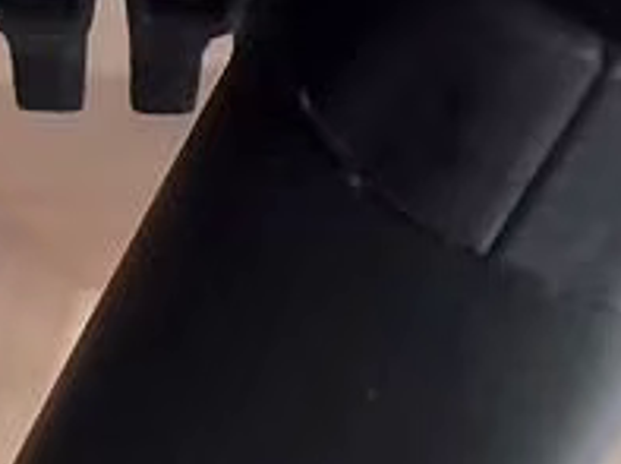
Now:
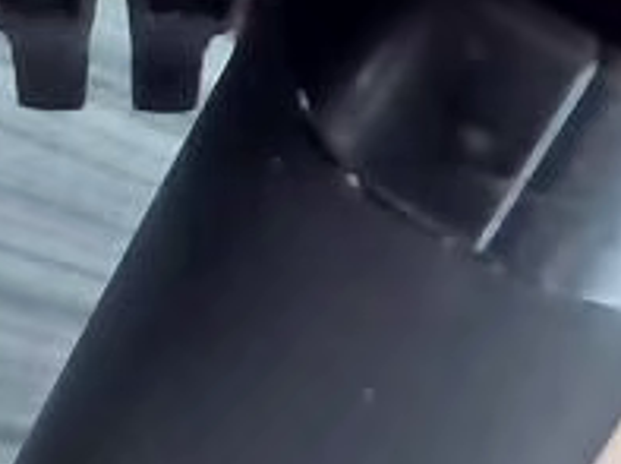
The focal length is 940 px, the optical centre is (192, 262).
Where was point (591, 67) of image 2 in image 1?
on the gripper
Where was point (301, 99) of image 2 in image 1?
on the gripper
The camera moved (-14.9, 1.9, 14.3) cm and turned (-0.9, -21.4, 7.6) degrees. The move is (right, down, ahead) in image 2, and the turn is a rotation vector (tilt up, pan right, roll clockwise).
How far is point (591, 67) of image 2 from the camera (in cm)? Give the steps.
Same point in image 1: it moves with the camera, so can't triangulate
Depth ≈ 4.4 cm
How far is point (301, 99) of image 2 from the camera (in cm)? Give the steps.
Same point in image 1: it moves with the camera, so can't triangulate
Depth ≈ 4.9 cm
